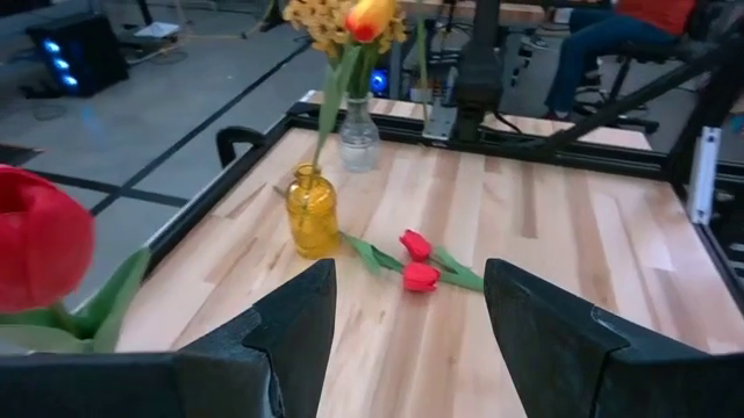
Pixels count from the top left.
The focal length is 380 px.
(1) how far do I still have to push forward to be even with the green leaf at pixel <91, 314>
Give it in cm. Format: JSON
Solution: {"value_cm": 3.7}
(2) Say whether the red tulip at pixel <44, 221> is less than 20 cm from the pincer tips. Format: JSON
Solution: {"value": true}
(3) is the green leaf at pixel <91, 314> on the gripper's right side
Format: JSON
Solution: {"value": false}
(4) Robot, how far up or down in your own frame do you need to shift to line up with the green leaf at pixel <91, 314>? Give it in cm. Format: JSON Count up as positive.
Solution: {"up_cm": -3.9}
